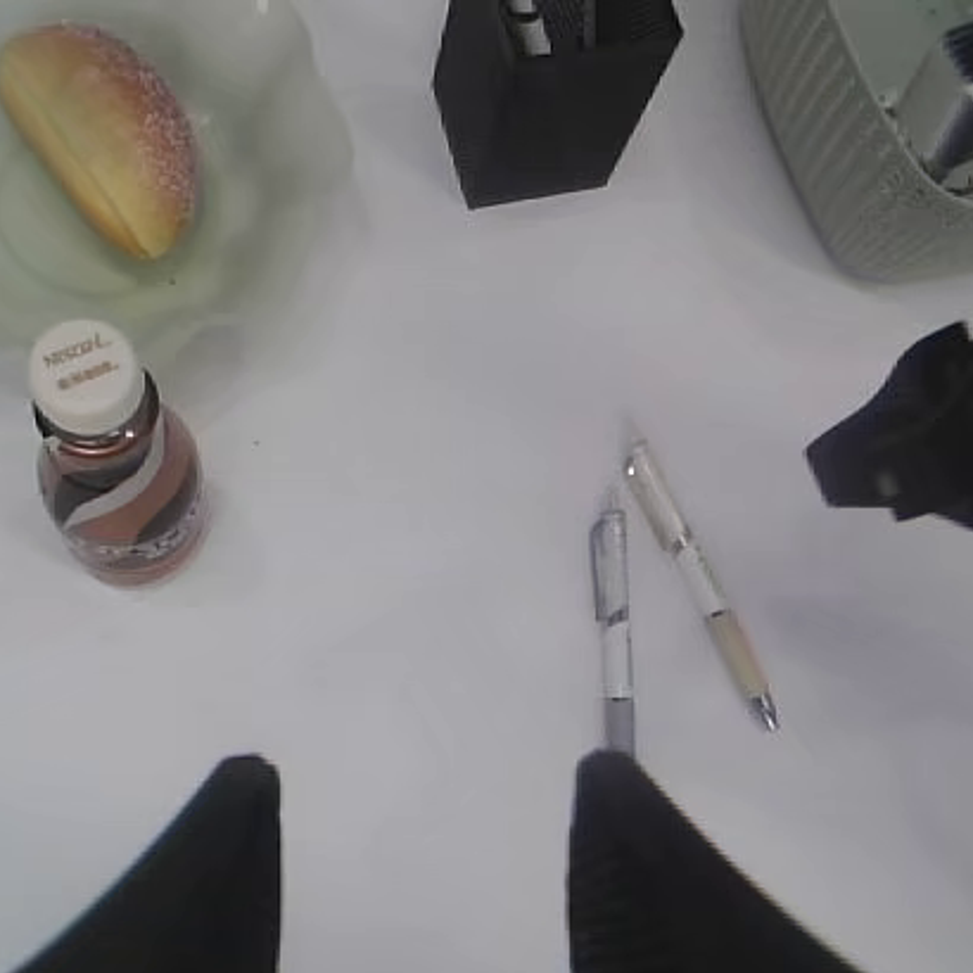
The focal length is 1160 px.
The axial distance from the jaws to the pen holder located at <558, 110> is 16.6 inches.
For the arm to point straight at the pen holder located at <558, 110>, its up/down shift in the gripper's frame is 2.4 inches up.
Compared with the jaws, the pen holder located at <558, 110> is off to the right.
